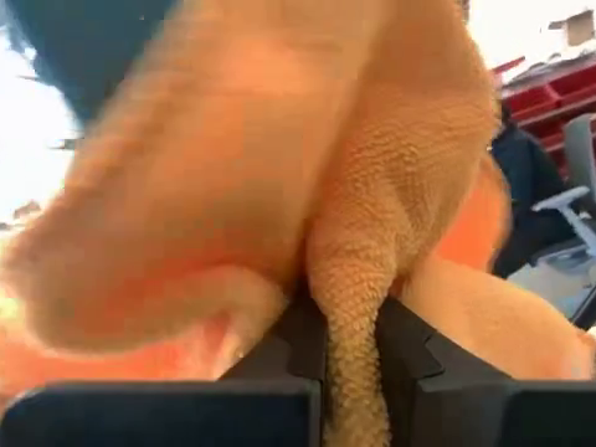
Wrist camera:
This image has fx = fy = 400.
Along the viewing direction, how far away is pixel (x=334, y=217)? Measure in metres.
0.089 m
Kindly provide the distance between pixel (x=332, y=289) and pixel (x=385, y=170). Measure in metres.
0.030 m
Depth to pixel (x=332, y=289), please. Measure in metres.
0.083 m
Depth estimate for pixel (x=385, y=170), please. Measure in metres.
0.092 m
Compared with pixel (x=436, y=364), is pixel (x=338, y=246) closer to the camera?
No
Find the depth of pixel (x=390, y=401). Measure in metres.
0.069 m
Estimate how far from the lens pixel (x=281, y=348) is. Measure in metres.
0.066 m
